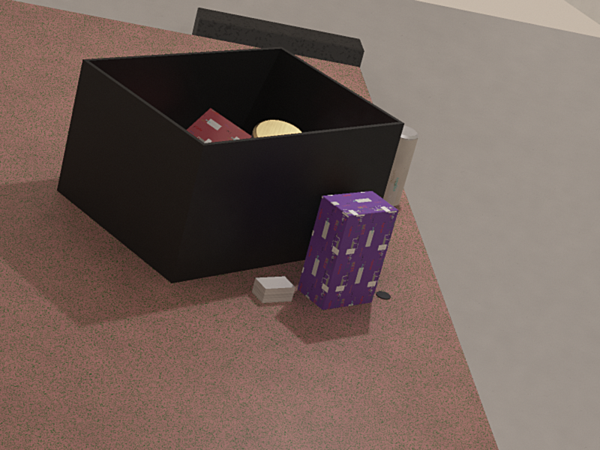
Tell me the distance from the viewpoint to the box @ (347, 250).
2.47 m
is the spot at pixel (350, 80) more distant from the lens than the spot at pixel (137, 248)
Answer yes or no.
yes
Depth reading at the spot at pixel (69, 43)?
3.24 m
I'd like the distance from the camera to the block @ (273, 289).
2.47 m
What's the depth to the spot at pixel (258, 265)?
2.57 m
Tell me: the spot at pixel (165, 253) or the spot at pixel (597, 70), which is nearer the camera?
the spot at pixel (165, 253)
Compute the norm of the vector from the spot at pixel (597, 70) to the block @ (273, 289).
4.80 m
